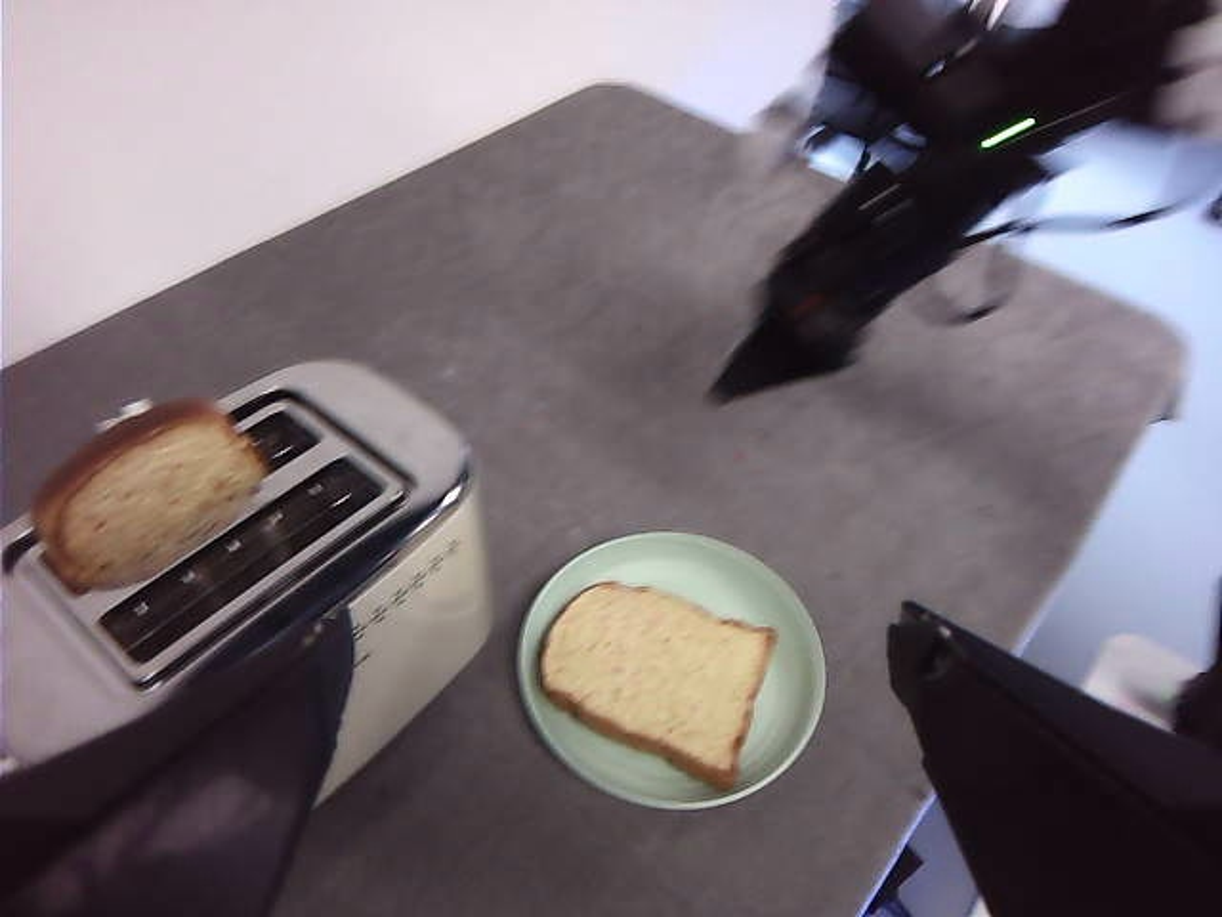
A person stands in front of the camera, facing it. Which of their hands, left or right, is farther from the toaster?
Left.
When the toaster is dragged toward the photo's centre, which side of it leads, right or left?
Right.
